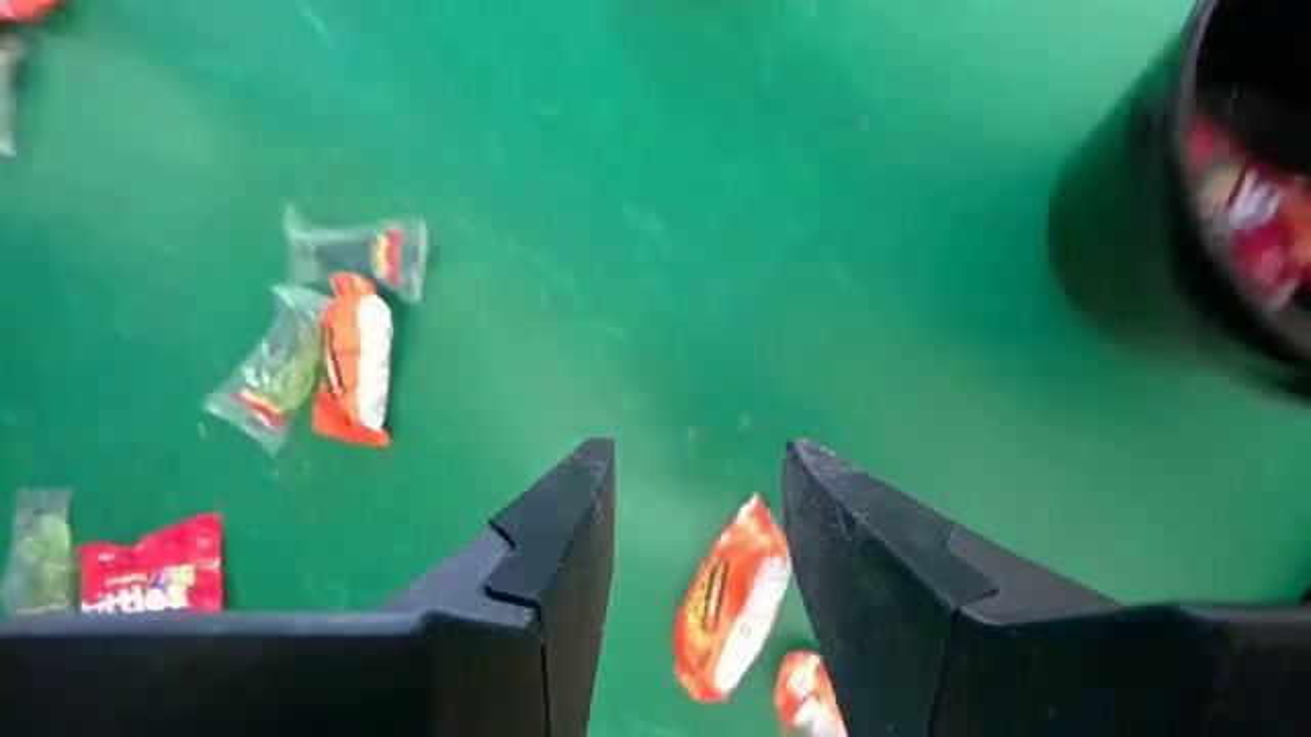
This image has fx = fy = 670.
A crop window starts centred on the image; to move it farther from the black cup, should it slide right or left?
left
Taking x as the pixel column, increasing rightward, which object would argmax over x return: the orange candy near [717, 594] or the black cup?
the black cup
